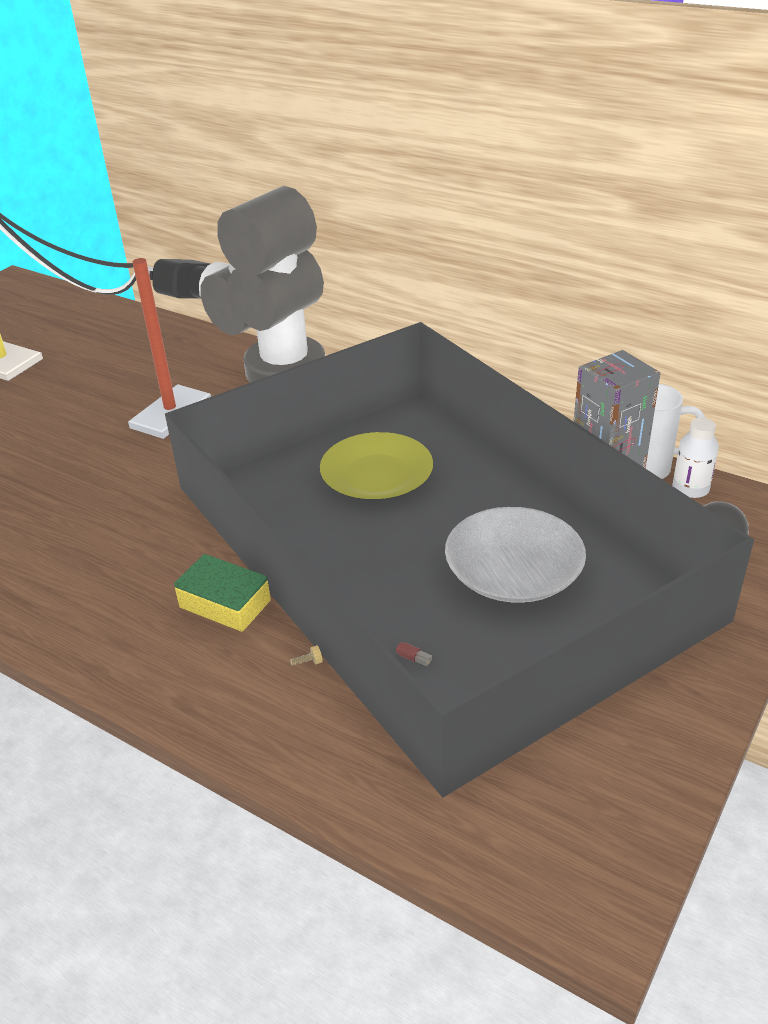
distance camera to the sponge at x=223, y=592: 3.6ft
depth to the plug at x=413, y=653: 3.5ft
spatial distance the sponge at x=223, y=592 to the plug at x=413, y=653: 0.7ft
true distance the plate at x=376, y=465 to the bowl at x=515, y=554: 0.8ft
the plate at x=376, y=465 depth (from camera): 4.4ft
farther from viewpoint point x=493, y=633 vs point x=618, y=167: point x=618, y=167
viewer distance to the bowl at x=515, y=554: 3.9ft
